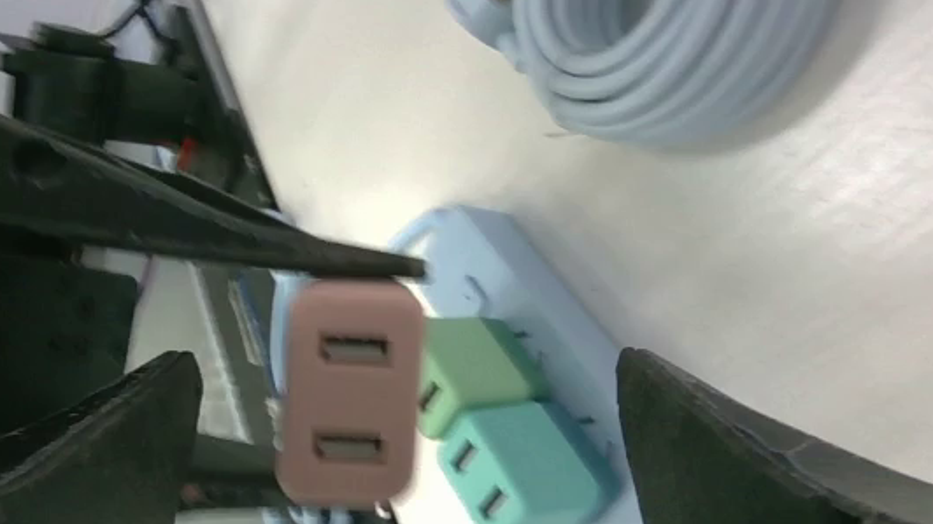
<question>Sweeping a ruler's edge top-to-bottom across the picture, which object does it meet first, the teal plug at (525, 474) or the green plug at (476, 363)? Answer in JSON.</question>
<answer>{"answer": "the green plug"}</answer>
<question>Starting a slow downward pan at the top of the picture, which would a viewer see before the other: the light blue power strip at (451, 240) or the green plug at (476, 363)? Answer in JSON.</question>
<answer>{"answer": "the light blue power strip"}</answer>
